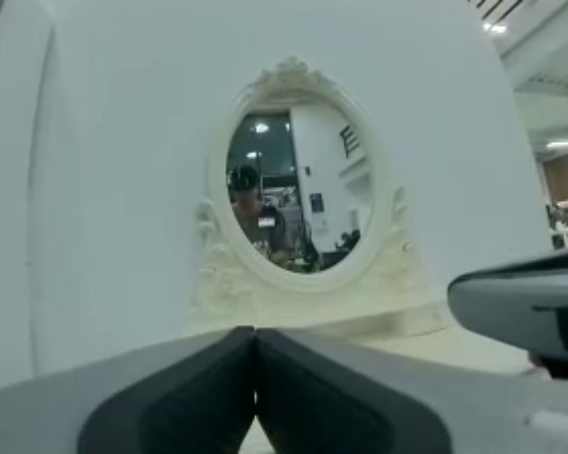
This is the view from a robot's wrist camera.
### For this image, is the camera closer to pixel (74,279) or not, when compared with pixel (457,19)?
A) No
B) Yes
B

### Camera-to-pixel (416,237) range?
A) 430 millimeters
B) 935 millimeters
B

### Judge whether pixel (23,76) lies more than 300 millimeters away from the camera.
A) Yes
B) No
A

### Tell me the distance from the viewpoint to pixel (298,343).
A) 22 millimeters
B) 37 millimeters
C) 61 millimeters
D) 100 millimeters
D

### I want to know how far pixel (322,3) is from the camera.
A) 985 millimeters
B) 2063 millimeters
A

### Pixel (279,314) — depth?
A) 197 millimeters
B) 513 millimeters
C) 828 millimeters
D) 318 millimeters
C

